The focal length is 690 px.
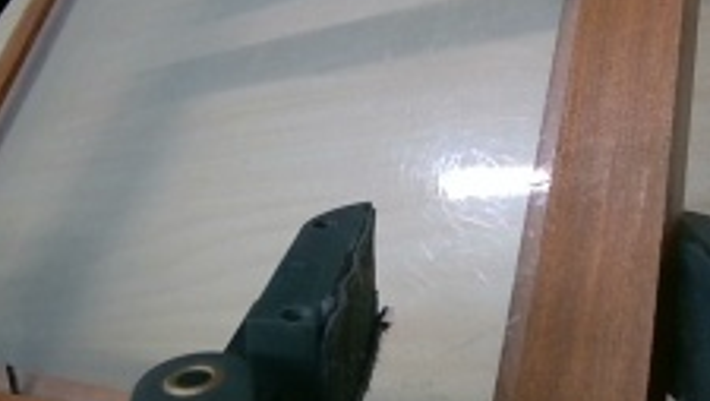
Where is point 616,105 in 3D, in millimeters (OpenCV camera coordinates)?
(40, -15, 101)

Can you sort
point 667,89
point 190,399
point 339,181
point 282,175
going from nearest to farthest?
point 190,399
point 667,89
point 339,181
point 282,175

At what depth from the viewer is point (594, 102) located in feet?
0.345

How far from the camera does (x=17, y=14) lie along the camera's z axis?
521 millimetres

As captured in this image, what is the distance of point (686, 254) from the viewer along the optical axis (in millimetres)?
81

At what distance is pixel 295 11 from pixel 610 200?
20.2 centimetres

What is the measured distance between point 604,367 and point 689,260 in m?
0.017

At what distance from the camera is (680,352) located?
0.081 m

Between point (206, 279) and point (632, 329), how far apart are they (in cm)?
16.7

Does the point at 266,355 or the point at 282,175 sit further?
the point at 282,175

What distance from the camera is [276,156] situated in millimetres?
238

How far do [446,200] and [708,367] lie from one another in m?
0.106

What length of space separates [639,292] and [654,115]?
0.027 m

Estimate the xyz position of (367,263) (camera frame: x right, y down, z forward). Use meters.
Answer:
(0.002, 0.009, 0.094)

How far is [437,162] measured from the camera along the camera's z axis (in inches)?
7.44

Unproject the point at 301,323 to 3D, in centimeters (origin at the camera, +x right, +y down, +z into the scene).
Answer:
(-0.5, 1.3, 7.3)

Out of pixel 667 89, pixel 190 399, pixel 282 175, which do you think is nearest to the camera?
pixel 190 399

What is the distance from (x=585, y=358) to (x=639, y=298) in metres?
0.010

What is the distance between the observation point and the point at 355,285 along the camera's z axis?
0.282 ft

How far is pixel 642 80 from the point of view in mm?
100

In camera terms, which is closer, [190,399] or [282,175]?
[190,399]

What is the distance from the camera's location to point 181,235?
0.814 ft
